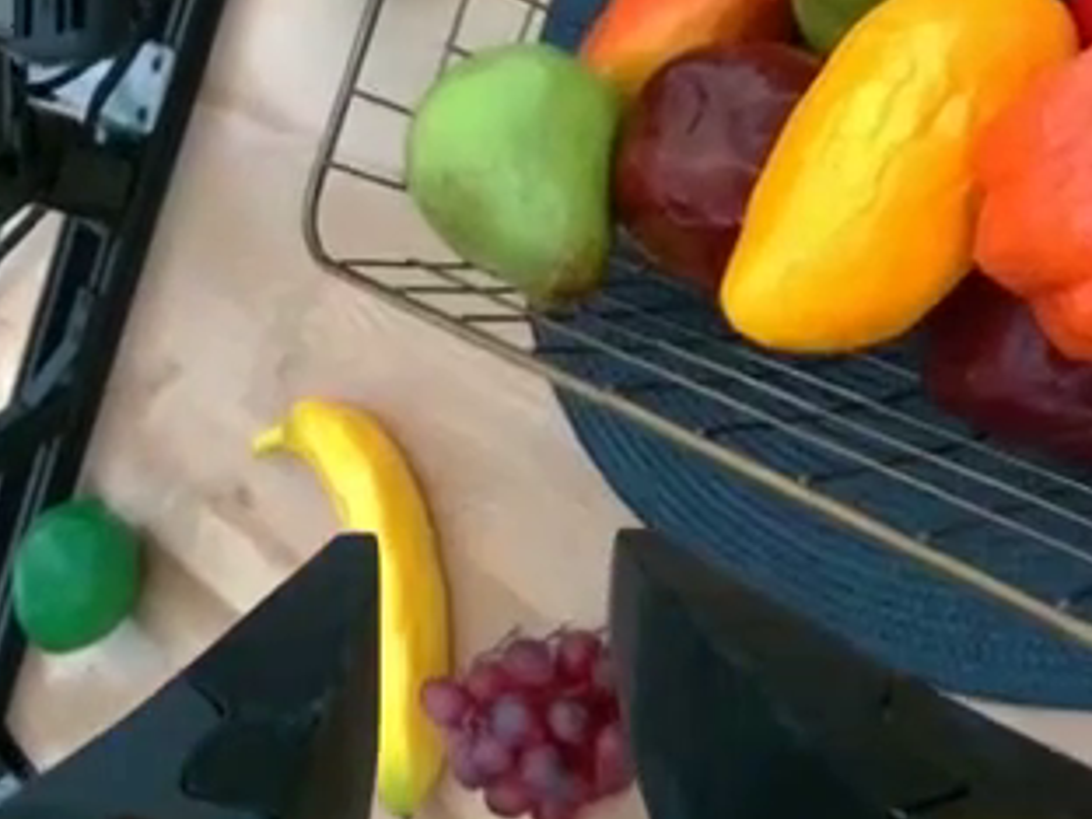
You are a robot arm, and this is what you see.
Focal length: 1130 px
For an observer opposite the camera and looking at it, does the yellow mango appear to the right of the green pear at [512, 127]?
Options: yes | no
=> no
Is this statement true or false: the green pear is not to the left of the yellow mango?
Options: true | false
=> false
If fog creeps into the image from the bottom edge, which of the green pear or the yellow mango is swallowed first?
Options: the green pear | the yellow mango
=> the yellow mango
